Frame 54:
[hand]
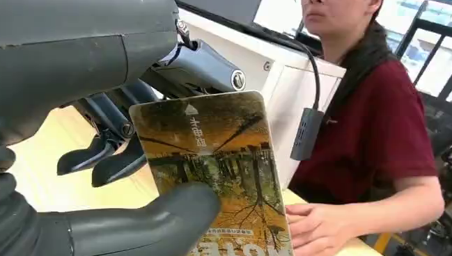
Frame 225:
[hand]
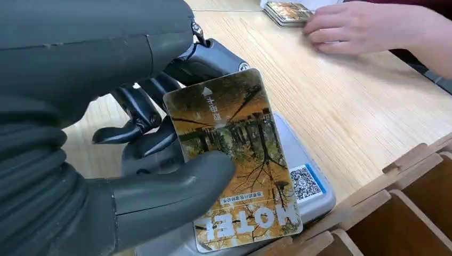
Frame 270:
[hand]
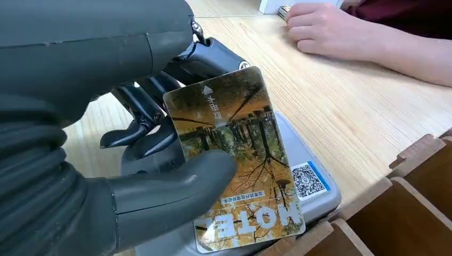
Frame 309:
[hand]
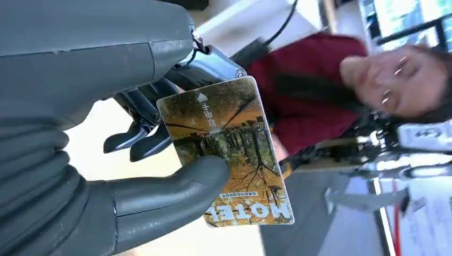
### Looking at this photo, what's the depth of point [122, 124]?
around 36.6 centimetres

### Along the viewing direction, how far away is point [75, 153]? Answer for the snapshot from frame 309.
around 29.9 centimetres

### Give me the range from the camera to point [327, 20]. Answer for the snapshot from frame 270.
around 32.9 centimetres

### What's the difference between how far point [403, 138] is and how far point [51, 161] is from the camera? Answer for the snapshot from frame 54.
around 10.6 centimetres

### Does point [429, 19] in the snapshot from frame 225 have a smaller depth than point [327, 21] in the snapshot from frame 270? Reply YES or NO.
YES

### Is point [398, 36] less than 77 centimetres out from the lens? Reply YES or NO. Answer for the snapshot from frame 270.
YES

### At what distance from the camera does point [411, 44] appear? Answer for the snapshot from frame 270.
around 32.2 centimetres

